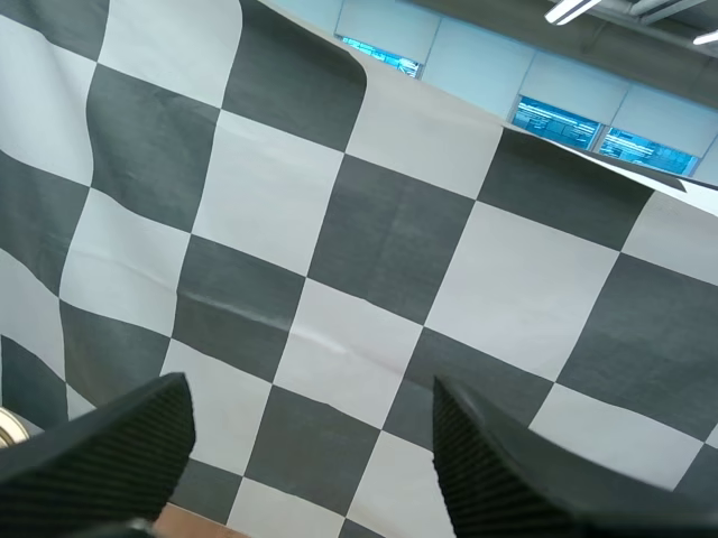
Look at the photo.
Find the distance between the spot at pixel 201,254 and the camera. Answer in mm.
550
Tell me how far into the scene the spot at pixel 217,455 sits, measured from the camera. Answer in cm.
61.5
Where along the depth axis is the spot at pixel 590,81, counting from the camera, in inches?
147.9
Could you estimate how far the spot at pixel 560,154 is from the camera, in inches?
17.2
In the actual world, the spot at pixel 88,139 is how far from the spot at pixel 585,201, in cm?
58.0
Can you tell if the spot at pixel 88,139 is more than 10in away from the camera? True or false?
true
